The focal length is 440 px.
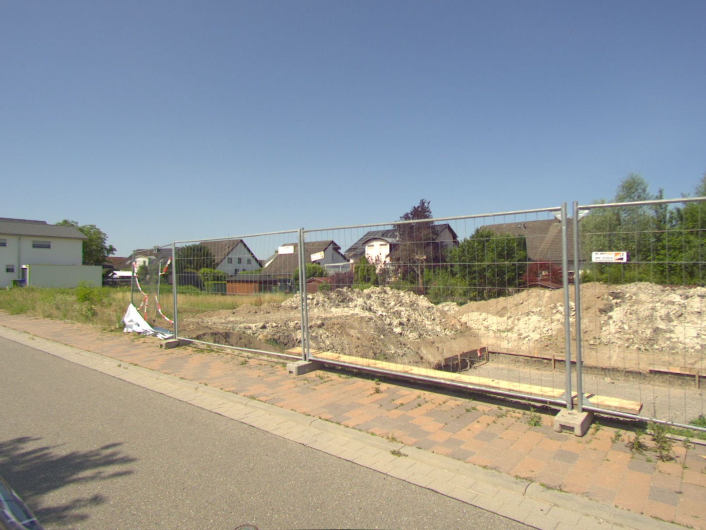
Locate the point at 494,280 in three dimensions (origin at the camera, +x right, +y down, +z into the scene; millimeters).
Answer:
(10574, 1121, 33246)

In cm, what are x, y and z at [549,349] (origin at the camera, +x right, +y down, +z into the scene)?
(941, 392, 2139)

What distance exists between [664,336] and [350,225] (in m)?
19.6

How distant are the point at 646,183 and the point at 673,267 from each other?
20.2 feet

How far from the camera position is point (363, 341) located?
14915mm

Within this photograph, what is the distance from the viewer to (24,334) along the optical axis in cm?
1048

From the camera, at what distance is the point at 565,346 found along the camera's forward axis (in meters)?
21.1

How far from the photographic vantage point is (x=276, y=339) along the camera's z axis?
13042 mm

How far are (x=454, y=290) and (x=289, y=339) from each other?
26.8m

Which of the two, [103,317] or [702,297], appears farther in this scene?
[702,297]

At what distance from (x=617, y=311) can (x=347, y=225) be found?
2074 cm

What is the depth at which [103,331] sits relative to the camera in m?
10.7

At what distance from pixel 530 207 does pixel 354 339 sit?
10964 millimetres

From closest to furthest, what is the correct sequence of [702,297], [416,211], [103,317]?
[103,317] < [702,297] < [416,211]

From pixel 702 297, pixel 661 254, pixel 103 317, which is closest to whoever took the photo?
pixel 103 317

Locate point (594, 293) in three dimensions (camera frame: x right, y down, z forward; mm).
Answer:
(12987, 1497, 24080)

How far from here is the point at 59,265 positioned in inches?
1913

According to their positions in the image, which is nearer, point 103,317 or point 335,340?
point 103,317

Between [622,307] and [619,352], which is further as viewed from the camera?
[622,307]

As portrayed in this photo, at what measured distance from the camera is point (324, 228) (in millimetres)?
5927

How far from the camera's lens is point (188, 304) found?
33.1 meters

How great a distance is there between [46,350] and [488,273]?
29.5 meters

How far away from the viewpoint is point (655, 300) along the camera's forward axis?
2200cm
